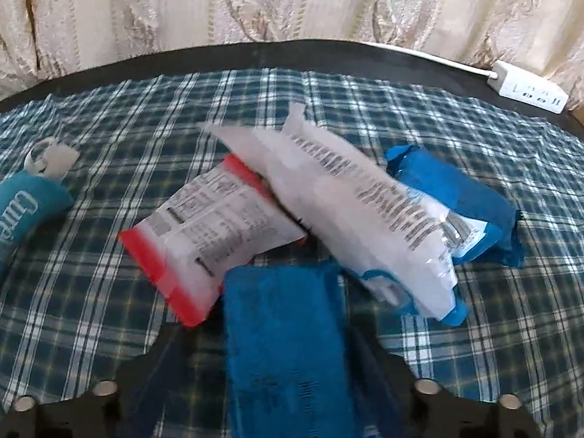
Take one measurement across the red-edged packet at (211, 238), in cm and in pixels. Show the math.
True size ~ 6.6 cm
Edges: (152, 283), (270, 195)
Size in the image = sqrt((270 - 152)**2 + (283 - 195)**2) = 147 px
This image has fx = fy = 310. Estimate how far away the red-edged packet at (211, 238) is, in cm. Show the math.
Depth = focal length * true size / size in the image = 310 * 6.6 / 147 = 13.9 cm
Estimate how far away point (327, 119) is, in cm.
21.0
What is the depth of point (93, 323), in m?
0.125
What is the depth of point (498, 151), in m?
0.202
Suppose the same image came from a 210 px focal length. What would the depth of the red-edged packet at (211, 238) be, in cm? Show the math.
Depth = focal length * true size / size in the image = 210 * 6.6 / 147 = 9.4 cm
